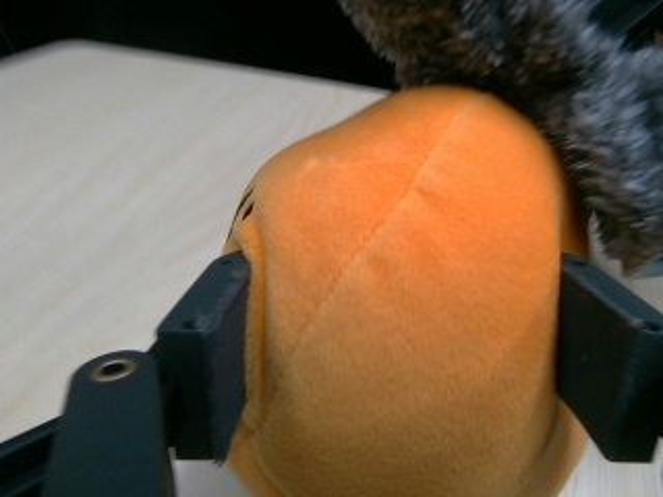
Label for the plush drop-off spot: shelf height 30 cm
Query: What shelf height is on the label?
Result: 30 cm
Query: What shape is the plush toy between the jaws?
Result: Rounded, like an egg
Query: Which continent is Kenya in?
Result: Kenya is in Africa.
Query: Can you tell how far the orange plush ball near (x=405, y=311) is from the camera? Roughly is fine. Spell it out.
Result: Three inches
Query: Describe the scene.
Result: A dark gripper has its jaws on either side of a soft orange plush object above a pale, wood-like surface. Something fluffy in brown and grey is behind it at the upper right, and the background at the top is dark.
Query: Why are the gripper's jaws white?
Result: The gripper's jaws aren't white; they are dark, nearly black.
